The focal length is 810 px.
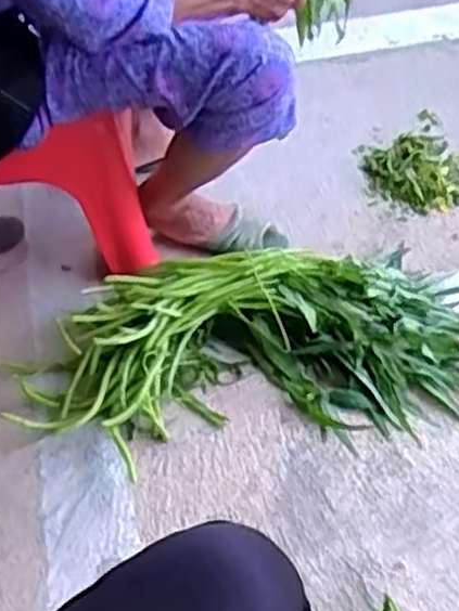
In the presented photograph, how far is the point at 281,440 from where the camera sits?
3.555 feet

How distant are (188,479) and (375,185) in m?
0.674

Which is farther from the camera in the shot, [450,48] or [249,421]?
[450,48]

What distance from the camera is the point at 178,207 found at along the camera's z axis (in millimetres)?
1314

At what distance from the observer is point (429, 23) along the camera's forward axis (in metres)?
1.836

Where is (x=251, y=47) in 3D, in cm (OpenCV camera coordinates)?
(2.6, -30.4, 97.3)

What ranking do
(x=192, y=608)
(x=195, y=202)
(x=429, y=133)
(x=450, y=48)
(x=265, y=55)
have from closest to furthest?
(x=192, y=608)
(x=265, y=55)
(x=195, y=202)
(x=429, y=133)
(x=450, y=48)

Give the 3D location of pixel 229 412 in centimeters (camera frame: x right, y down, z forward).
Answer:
(0.0, 14.8, 110.8)

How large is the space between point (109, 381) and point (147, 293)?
138 millimetres

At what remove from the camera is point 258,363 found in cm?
118.6

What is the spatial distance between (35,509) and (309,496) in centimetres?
35.1

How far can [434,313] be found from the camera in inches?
47.61

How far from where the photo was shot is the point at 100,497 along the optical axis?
1.029 metres

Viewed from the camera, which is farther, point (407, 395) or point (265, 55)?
point (407, 395)

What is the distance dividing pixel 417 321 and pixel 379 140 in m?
0.516

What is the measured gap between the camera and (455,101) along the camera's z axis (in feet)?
5.288

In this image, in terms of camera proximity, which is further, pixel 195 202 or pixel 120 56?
pixel 195 202

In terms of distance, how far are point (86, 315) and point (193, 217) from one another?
276 mm

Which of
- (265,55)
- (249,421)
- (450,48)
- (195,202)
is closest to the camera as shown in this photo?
(265,55)

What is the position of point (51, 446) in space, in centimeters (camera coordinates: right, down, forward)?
(-23.9, 19.1, 107.8)

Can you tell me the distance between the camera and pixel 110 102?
3.545 feet

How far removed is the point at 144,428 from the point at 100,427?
6.1 centimetres

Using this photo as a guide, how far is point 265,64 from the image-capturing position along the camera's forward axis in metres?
0.967
